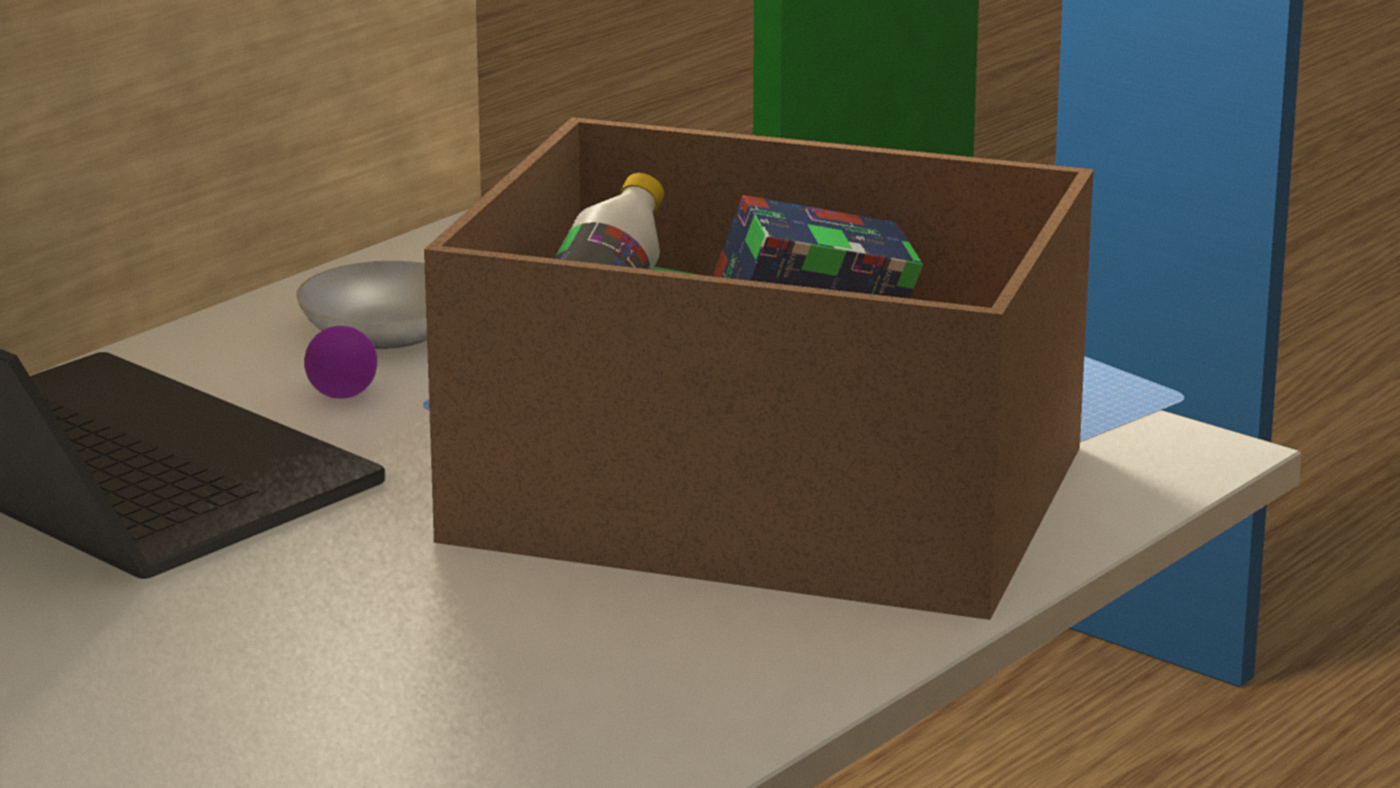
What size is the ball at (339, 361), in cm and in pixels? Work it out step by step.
Actual size: about 5.5 cm
Edge pixels: (308, 346), (373, 378)
Size in the image = sqrt((373 - 308)^2 + (378 - 346)^2) = 72 px
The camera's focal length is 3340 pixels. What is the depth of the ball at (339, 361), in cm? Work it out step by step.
Distance = focal length * actual size / size in the image = 3340 * 5.5 / 72 = 255.1 cm
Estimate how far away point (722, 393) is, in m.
2.236
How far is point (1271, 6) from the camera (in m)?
3.728
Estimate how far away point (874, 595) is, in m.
2.258
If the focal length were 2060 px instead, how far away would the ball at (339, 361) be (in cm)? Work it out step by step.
Distance = focal length * actual size / size in the image = 2060 * 5.5 / 72 = 157.4 cm
